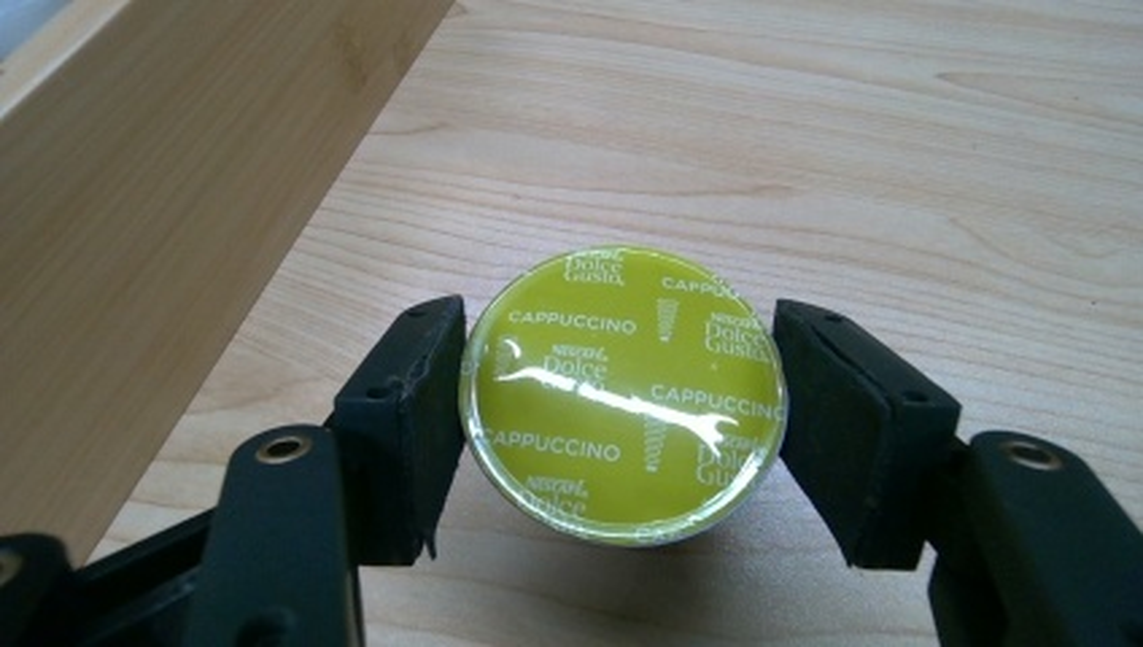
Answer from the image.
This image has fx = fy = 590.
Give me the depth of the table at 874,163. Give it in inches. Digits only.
7

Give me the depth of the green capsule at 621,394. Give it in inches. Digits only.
3

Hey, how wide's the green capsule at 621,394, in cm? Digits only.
5

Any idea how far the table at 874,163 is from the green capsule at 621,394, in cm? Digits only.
14

